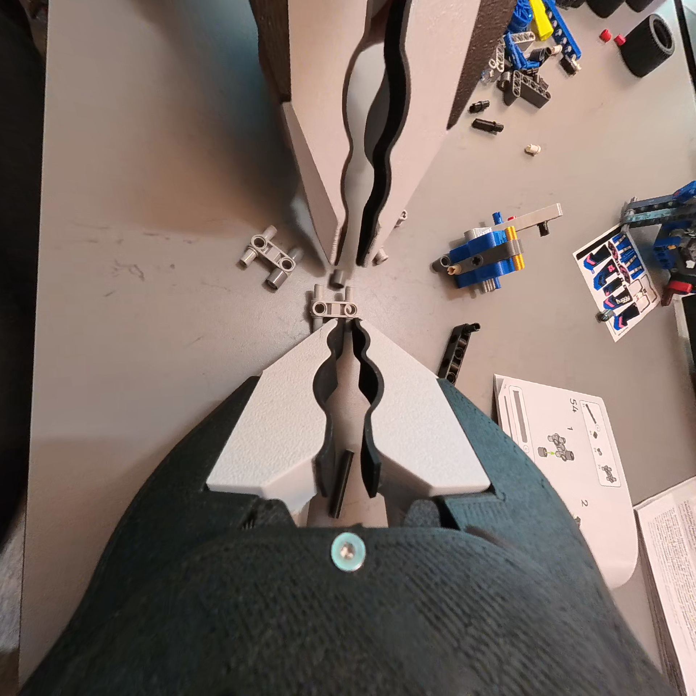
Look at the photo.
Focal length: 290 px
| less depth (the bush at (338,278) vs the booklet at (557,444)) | The bush |
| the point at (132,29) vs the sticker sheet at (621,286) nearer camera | The point at (132,29) |
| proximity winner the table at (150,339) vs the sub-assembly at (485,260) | The table |
